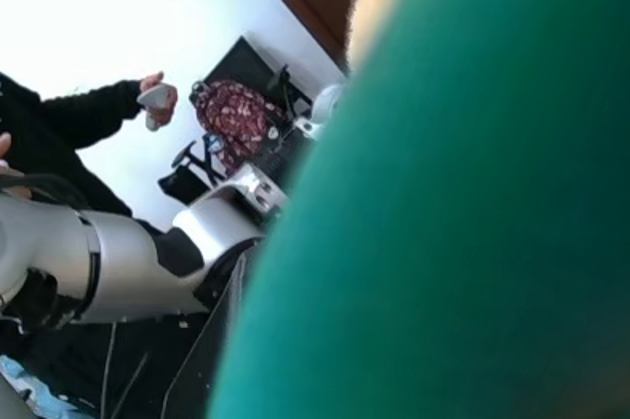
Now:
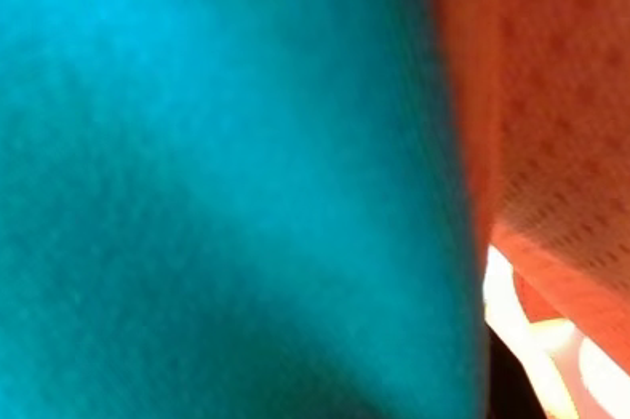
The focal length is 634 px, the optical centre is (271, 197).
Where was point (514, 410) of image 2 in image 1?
on the gripper
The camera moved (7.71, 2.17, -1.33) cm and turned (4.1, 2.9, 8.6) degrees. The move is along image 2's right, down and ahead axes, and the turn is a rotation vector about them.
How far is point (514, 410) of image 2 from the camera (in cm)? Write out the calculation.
Match in image 1: it moves with the camera, so can't triangulate
Depth by eye ≈ 6.5 cm
